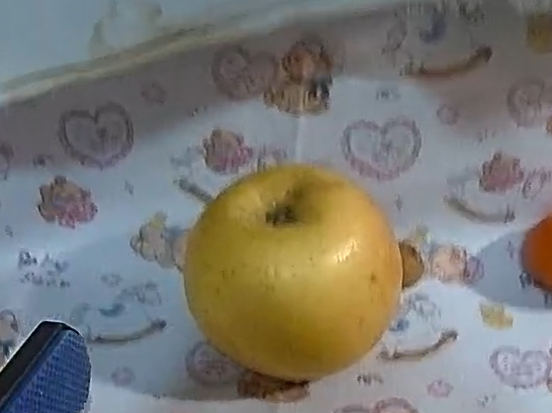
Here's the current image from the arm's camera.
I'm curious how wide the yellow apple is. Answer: Approx. 8.1 cm
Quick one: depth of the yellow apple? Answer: Approx. 20.8 cm
